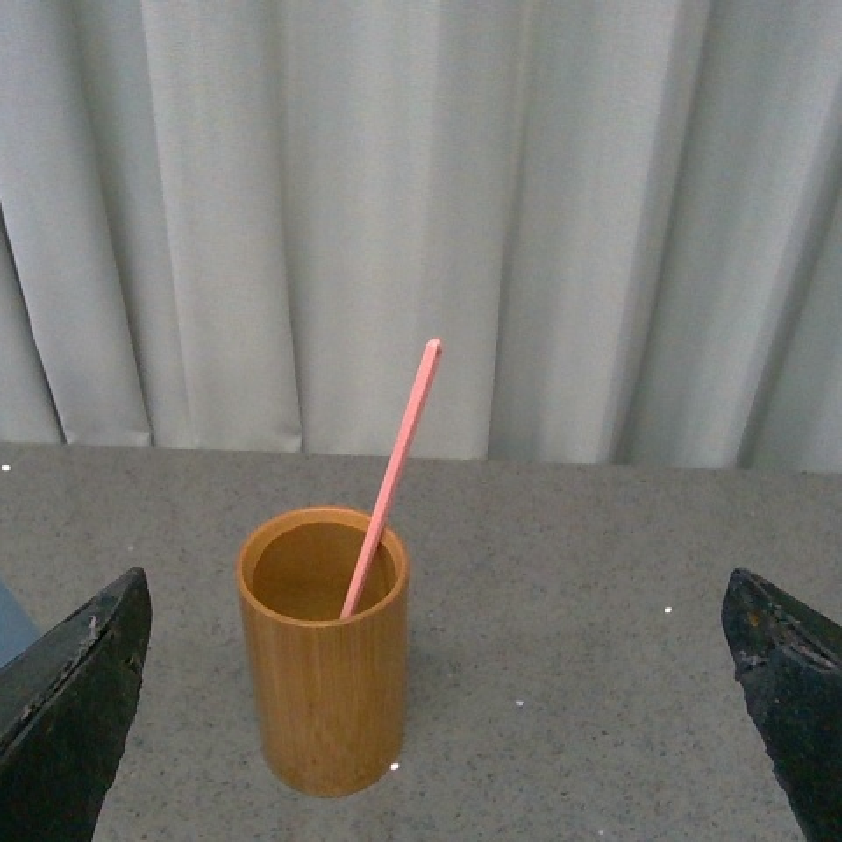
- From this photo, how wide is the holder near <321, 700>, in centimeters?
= 7.4
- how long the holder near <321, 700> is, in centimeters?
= 14.6
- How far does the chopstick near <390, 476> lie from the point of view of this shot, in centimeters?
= 33.8
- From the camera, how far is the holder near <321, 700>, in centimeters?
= 32.0
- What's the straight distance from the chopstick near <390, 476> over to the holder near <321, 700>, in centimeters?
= 10.8
